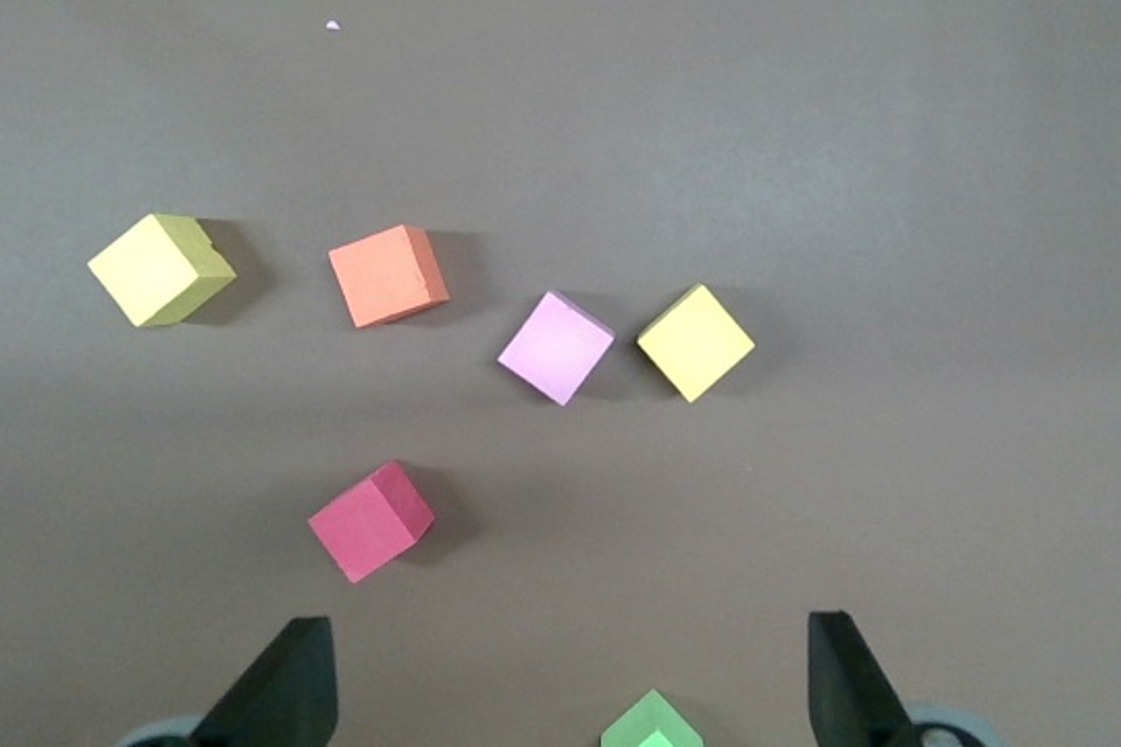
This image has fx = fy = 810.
> If you traced a finger across the picture starting from its left side, would it hit the pink block seen at (379, 517) after the yellow block seen at (161, 271)?
yes
> From the camera's view, the purple block seen at (554, 350) is on which side of the pink block seen at (379, 517): left or right?
right
> Cropping away the upper part of the picture bit by bit, which of the yellow block seen at (161, 271) or the pink block seen at (379, 517) is the last to remain?
the pink block
